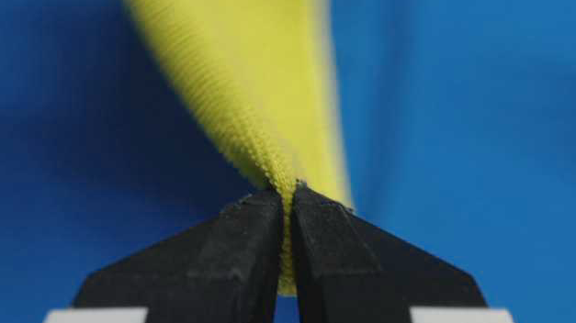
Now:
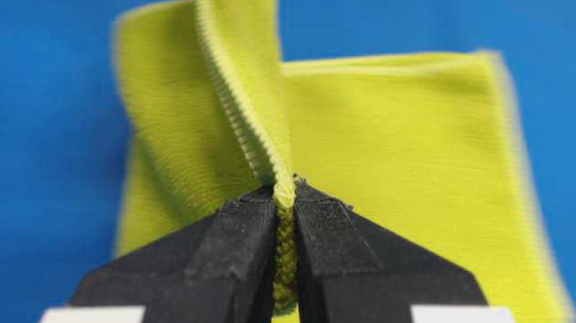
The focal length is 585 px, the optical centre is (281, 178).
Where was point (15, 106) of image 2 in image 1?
out of view
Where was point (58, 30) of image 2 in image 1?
out of view
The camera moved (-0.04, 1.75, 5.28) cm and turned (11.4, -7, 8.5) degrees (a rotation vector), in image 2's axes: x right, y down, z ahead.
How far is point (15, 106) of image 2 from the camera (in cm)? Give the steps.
Same point in image 1: out of view, so can't triangulate
Estimated depth ~ 22.7 cm
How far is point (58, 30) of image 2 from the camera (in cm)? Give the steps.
Same point in image 1: out of view, so can't triangulate
Estimated depth ~ 24.0 cm
